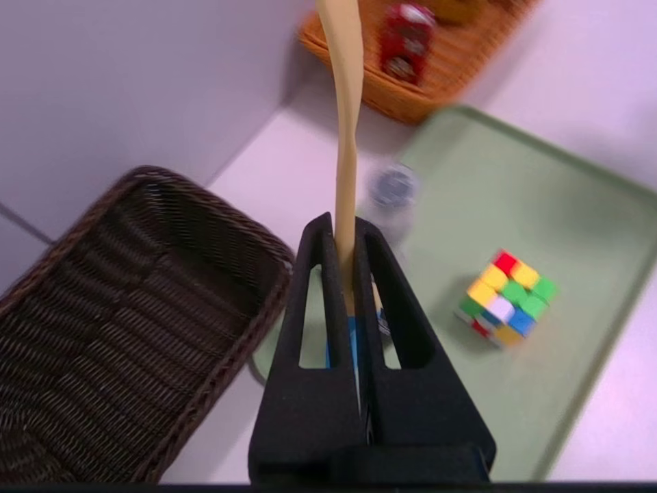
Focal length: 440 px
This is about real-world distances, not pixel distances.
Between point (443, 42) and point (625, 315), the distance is 0.377 m.
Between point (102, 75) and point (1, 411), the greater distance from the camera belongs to point (1, 411).
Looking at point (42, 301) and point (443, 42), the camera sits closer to point (42, 301).
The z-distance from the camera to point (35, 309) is 0.364 m.
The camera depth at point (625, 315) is 0.420 m.
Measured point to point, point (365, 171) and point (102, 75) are 0.285 m apart.
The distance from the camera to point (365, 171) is 0.506 m.
